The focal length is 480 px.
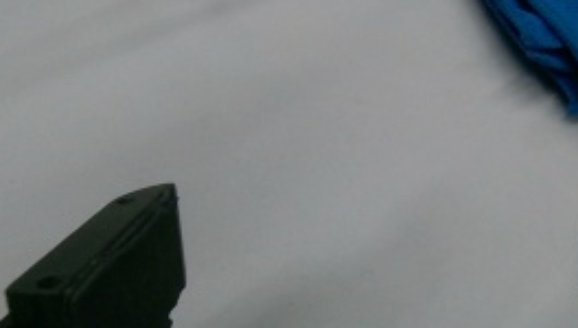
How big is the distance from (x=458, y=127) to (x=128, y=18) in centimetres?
13.8

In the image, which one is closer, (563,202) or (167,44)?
(563,202)

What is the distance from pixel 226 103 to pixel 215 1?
6.0 cm

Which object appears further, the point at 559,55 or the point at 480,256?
the point at 559,55

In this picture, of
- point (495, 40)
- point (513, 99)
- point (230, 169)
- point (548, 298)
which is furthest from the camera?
point (495, 40)

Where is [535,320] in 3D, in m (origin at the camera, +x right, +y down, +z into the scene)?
(0.070, 0.044, 0.127)

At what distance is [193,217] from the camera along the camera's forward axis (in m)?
0.146

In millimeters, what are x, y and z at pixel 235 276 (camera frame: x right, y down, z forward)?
(-15, 32, 134)

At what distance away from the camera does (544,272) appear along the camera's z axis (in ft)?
0.446

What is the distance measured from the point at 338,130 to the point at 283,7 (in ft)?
0.233

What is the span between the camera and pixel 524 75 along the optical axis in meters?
0.187

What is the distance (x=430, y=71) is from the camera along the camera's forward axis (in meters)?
0.187

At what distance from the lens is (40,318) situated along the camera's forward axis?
61mm

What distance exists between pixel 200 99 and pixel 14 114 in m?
0.061

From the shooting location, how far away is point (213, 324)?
0.414 feet

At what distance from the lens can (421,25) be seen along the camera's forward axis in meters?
0.203

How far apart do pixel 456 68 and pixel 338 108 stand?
55 mm

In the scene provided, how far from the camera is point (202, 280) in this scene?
0.134 metres

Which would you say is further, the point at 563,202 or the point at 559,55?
the point at 559,55

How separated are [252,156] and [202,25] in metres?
0.070

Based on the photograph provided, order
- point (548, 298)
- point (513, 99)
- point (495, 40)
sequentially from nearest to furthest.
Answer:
point (548, 298), point (513, 99), point (495, 40)

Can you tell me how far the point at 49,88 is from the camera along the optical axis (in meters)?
0.175

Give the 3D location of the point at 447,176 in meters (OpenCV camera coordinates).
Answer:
(0.054, 0.004, 0.157)
